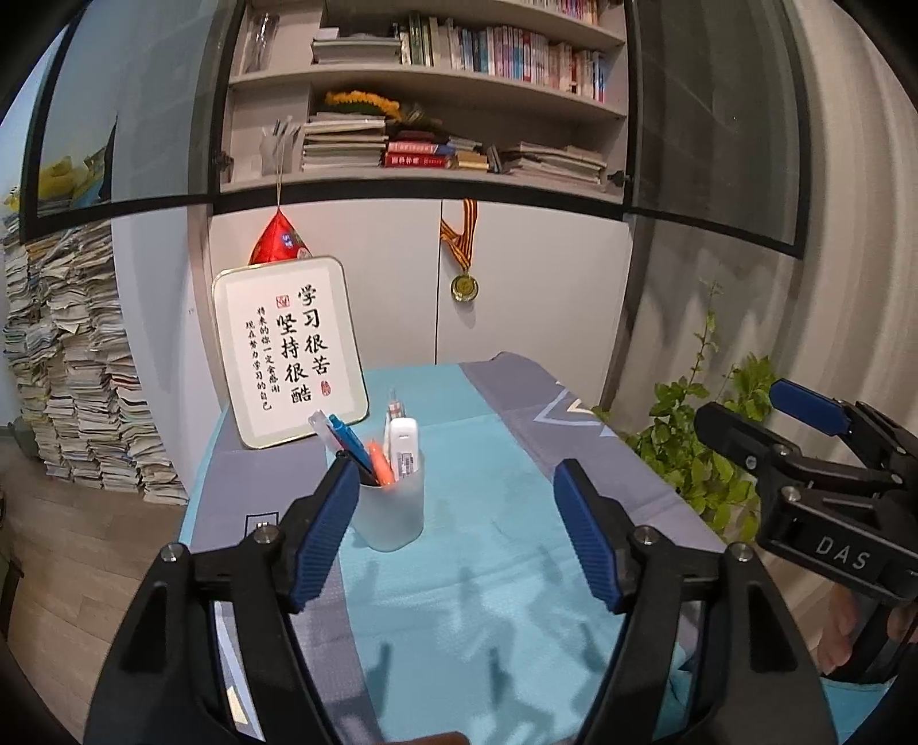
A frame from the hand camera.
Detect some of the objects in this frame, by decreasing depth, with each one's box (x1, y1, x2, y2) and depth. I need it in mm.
gold medal: [450, 273, 479, 302], 779 mm
yellow flower garland: [325, 91, 401, 120], 650 mm
book: [384, 153, 450, 168], 639 mm
book: [387, 141, 456, 156], 626 mm
red hanging ornament: [248, 207, 311, 265], 567 mm
white pen holder: [259, 132, 295, 176], 567 mm
white calligraphy sign: [213, 257, 368, 448], 431 mm
white pen holder: [351, 453, 424, 552], 282 mm
orange marker: [368, 440, 395, 487], 280 mm
blue pen: [328, 414, 373, 473], 274 mm

